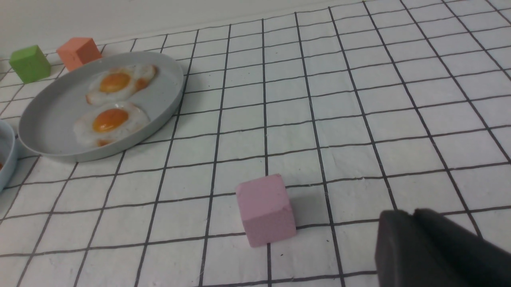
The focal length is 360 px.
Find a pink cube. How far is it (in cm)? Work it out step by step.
Pixel: (261, 194)
Opposite edges: (257, 179), (274, 241)
Span in the image = √((274 - 257)² + (241 - 179)²) = 64 px
Real span ≈ 4.7 cm
Depth = focal length · real span / span in the image = 360 · 4.7 / 64 = 26.4 cm
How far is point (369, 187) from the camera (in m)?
0.288
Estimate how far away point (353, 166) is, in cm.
30.6
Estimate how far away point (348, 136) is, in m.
0.332
